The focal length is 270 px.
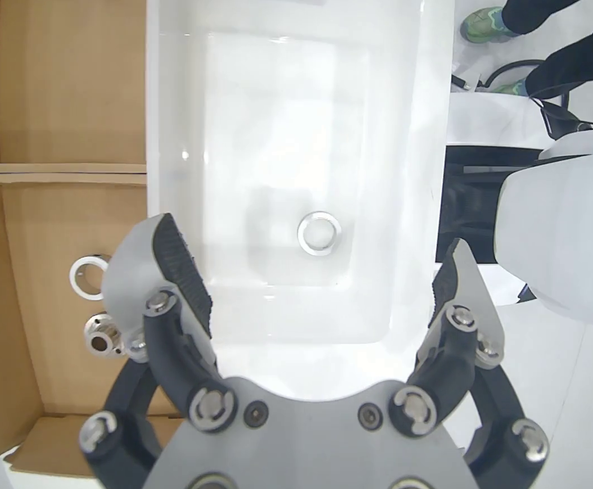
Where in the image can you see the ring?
(320, 232)

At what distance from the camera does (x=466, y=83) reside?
89.5 cm

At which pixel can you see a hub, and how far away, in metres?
[99, 342], 0.309 metres

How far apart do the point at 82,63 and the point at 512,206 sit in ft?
1.734

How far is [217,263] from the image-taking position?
0.309m

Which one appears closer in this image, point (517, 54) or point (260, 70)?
point (260, 70)

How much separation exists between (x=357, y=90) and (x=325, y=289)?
0.748ft

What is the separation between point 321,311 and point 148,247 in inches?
10.16

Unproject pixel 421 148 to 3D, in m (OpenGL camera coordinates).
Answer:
(0.143, 0.110, -0.293)

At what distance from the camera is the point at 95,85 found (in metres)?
0.265

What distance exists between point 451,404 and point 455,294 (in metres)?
0.039

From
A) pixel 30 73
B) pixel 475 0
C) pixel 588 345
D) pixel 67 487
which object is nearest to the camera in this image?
pixel 30 73

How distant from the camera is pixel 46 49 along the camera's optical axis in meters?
0.254

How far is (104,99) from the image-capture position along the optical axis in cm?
26.9

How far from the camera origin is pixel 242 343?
0.332m

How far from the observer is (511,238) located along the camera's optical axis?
33.4 cm

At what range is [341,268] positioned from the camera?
0.319 metres

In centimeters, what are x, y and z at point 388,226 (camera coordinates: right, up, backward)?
(10.9, 2.1, -31.2)

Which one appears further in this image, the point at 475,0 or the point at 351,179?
the point at 475,0
